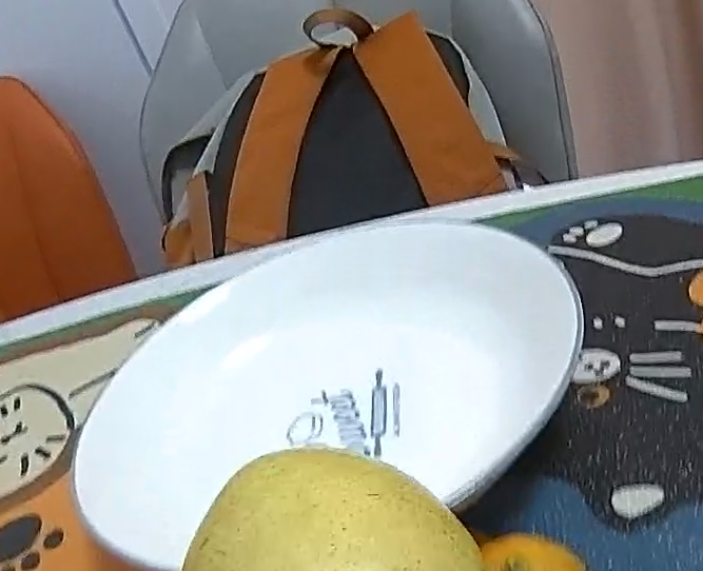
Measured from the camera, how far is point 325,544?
0.371 feet

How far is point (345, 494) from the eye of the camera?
0.121 meters

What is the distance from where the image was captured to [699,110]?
1426 mm

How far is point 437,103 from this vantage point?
0.677 metres

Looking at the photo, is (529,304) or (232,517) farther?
(529,304)

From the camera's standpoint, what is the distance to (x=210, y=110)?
2.734ft

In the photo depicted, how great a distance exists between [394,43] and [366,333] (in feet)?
1.439

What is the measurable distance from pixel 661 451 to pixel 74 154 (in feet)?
3.017

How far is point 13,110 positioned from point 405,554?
1071mm

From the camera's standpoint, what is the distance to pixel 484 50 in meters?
0.710

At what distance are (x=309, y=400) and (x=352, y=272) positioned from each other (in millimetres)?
69

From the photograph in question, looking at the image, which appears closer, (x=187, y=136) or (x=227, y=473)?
(x=227, y=473)

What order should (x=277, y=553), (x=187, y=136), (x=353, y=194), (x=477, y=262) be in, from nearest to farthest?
(x=277, y=553)
(x=477, y=262)
(x=353, y=194)
(x=187, y=136)

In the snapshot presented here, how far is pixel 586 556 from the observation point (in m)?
0.223

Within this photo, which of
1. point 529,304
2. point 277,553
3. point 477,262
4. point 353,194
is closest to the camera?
point 277,553

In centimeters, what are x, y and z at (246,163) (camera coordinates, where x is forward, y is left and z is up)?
(73.3, 9.8, 11.6)

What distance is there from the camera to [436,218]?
45.9 cm

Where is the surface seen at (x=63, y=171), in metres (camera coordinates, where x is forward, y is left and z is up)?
(1.009, 0.385, 0.164)

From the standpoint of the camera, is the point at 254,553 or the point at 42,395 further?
the point at 42,395

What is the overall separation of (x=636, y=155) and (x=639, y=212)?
1178mm

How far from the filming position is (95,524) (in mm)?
253

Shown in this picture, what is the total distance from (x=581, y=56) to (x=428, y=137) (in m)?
0.871

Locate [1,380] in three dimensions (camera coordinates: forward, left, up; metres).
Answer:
(0.485, 0.233, -0.058)
